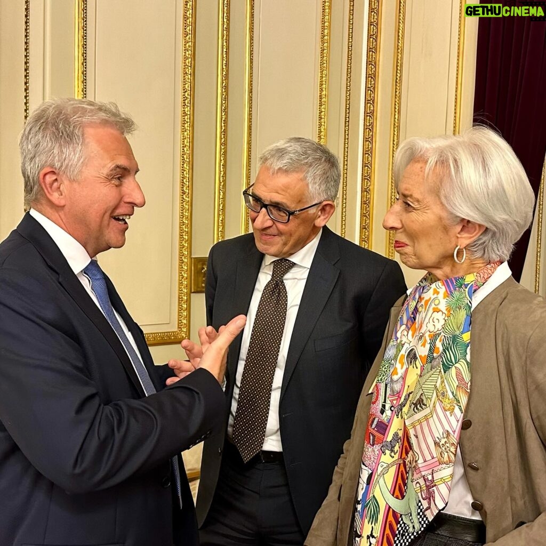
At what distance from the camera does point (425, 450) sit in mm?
1669

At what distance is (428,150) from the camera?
181 centimetres

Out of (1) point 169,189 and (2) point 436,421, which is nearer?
(2) point 436,421

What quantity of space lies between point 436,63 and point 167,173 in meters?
1.90

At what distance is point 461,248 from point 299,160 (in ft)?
2.54

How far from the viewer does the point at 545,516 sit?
1484 mm

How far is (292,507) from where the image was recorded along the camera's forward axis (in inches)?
88.4

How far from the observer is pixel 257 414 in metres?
2.25

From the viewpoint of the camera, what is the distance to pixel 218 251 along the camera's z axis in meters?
2.65

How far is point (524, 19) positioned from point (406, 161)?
2516 millimetres

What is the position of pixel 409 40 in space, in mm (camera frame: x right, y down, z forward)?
(889, -1512, 4531)

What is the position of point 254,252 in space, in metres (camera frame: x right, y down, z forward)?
(-0.07, -0.07, 2.52)

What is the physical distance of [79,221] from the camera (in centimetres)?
171

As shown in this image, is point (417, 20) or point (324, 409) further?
point (417, 20)

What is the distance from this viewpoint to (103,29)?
336cm

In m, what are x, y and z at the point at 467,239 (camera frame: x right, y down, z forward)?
(0.49, -0.08, 1.75)

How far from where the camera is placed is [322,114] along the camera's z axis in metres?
4.44

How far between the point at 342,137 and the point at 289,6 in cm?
90

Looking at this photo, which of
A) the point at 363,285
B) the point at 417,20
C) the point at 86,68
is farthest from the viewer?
the point at 417,20

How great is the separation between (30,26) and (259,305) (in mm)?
1740

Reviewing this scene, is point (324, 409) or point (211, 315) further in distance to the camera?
point (211, 315)

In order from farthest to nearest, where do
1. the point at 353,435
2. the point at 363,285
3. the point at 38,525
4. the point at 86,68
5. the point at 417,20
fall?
the point at 417,20
the point at 86,68
the point at 363,285
the point at 353,435
the point at 38,525

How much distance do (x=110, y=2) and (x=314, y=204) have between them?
5.70 feet
